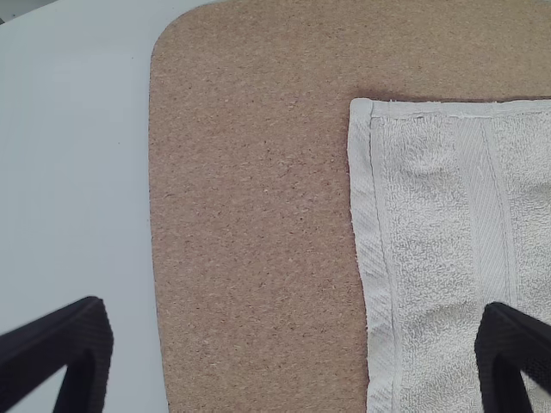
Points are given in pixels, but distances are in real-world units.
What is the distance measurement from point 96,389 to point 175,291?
0.532ft

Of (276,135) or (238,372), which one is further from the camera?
(276,135)

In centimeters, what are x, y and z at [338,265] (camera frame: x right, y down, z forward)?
(2.2, 2.6, 24.6)

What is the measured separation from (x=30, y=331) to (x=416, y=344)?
8.16 inches

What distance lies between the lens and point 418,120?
256 mm

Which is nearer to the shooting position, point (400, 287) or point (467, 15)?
point (400, 287)

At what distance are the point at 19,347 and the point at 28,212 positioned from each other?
0.236 m

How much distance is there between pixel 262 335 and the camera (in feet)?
0.791

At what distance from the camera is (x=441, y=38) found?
0.266 meters

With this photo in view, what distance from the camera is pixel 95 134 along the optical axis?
10.42 inches

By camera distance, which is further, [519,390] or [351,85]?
[351,85]

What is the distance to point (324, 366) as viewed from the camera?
0.779 ft

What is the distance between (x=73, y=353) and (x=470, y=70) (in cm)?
26.3

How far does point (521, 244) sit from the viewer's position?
243 millimetres

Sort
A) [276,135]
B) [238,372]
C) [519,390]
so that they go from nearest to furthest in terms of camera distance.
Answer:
1. [519,390]
2. [238,372]
3. [276,135]

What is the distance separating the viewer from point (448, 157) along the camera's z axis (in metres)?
0.252

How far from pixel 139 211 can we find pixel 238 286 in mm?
71

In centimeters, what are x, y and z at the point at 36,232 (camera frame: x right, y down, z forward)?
(-16.4, 1.1, 25.6)

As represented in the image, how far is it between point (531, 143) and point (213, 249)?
19.6 cm

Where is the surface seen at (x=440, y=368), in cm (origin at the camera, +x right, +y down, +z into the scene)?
(7.8, 8.3, 23.5)

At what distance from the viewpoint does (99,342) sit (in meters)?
0.090

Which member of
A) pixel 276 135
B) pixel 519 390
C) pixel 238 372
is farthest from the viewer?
pixel 276 135

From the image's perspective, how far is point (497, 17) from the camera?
0.881 feet
